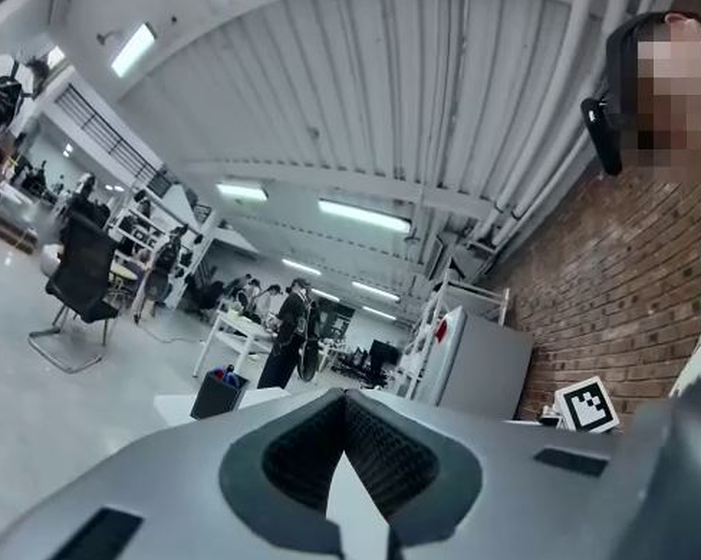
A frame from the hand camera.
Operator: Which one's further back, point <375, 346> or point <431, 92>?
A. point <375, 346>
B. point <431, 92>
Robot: A. point <375, 346>
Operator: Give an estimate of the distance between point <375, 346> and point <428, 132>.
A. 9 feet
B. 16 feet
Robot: B. 16 feet
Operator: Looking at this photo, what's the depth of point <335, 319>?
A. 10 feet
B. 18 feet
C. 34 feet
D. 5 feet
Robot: B. 18 feet
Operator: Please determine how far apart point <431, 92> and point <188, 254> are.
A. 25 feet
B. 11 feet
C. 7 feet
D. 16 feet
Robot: D. 16 feet
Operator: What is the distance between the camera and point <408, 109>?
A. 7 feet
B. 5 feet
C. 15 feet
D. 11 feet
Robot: B. 5 feet
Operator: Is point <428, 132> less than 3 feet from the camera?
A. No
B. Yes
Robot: A. No
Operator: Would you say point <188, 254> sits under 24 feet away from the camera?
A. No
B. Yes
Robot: B. Yes
